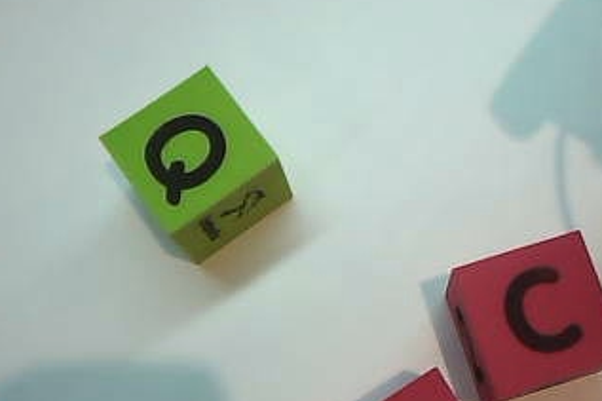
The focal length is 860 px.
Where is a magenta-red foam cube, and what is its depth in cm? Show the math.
Pixel: (530, 310)
Endpoints: (512, 251), (555, 383)
Apparent span = sqrt((555 - 512)^2 + (383 - 251)^2) = 139 px
True span: about 5.0 cm
Distance from the camera = focal length * true span / apparent span = 860 * 5.0 / 139 = 30.9 cm
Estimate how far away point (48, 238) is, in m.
0.38
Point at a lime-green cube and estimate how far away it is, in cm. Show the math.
Pixel: (206, 171)
Endpoints: (156, 100), (244, 229)
Apparent span = sqrt((244 - 156)^2 + (229 - 100)^2) = 156 px
True span: about 6.4 cm
Distance from the camera = focal length * true span / apparent span = 860 * 6.4 / 156 = 35.3 cm
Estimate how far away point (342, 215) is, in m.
0.38
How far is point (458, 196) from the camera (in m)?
0.38
